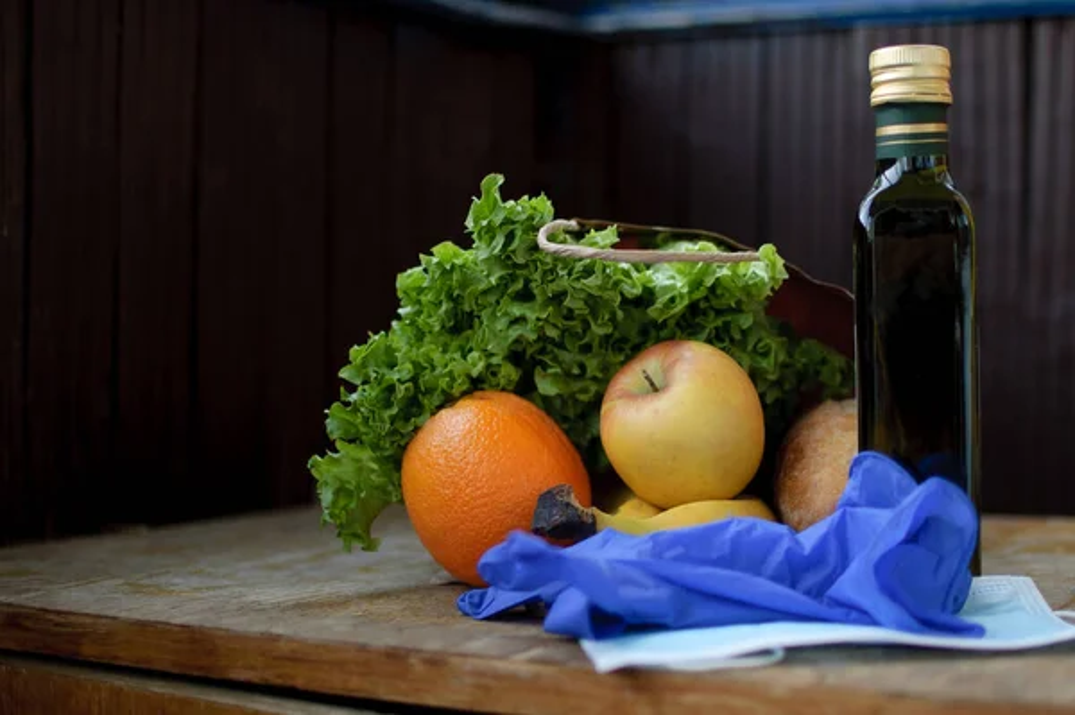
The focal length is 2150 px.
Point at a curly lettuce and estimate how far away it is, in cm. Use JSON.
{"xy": [540, 341], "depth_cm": 102.8}
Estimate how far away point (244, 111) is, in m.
1.38
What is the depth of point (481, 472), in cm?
96.5
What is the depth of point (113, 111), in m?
1.27
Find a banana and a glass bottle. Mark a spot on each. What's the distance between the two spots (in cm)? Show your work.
Banana: pixel (593, 520), depth ≈ 94.6 cm
Glass bottle: pixel (916, 282), depth ≈ 94.6 cm
Difference in the image plane ≈ 17.7 cm
Depth difference = 94.6 − 94.6 = 0.0 cm
Total distance = √(difference in the image plane² + depth difference²) = √(17.7² + 0.0²) = 17.7 cm
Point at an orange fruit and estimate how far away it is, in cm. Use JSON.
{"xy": [484, 475], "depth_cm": 96.4}
